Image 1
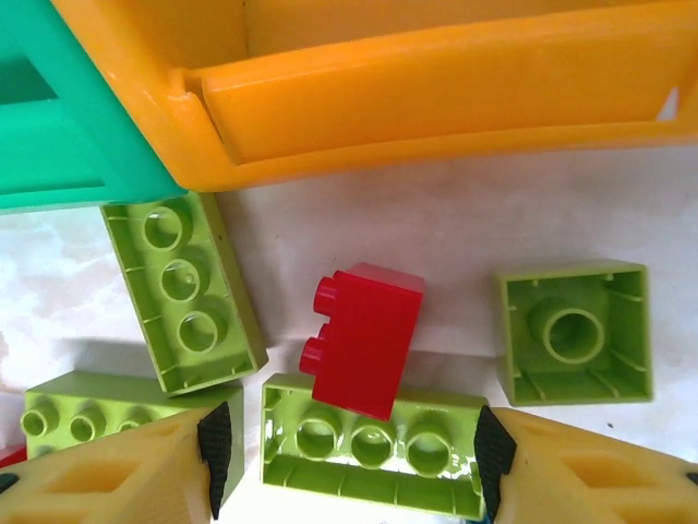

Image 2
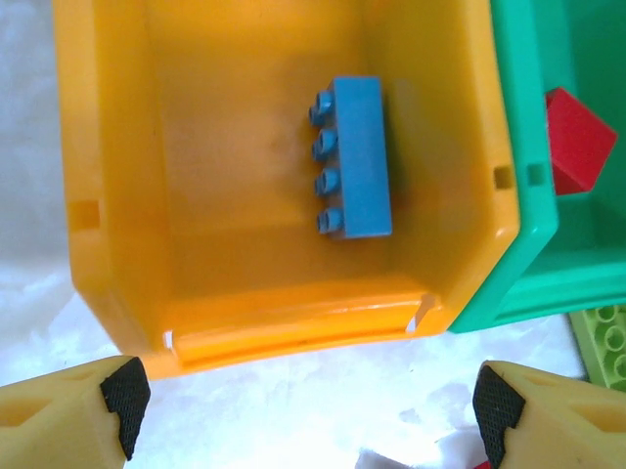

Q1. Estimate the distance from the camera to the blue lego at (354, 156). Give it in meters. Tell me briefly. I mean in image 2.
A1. I'd estimate 0.152 metres.

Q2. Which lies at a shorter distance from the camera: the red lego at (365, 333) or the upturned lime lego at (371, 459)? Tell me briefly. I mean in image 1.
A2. That would be the red lego.

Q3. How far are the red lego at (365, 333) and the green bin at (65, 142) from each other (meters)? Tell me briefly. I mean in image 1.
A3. Best guess: 0.080 metres.

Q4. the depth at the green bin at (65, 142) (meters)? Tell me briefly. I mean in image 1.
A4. Roughly 0.095 metres from the viewpoint.

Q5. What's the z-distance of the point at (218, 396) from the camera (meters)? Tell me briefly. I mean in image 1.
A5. Its depth is about 0.130 metres.

